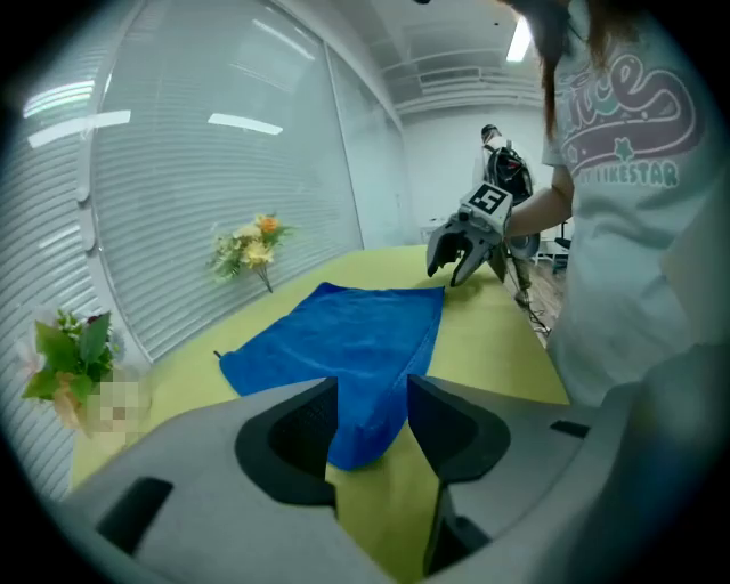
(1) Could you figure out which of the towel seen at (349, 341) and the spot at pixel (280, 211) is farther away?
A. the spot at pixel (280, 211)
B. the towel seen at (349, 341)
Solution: A
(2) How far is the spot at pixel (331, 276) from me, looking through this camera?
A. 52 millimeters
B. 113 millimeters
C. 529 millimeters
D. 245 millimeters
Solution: C
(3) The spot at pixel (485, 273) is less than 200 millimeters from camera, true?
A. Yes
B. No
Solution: B
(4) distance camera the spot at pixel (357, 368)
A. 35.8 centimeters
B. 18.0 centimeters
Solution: B
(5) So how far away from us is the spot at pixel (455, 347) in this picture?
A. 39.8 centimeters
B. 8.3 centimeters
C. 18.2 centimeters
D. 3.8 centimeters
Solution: C
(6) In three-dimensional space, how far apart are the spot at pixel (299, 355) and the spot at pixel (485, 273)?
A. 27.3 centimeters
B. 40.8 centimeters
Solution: B
